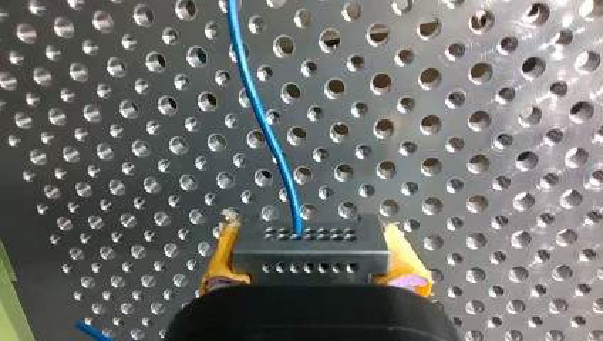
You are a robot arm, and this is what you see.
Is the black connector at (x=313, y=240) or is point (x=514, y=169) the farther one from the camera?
Point (x=514, y=169).

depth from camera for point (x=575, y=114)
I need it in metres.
Approximately 0.182 m.

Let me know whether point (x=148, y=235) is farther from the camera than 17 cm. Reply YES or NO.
YES.

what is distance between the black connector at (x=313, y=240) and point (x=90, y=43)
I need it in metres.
Approximately 0.152 m.

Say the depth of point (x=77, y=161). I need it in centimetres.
Approximately 22.5 cm.

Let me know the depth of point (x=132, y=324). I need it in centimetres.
Approximately 26.8 cm.

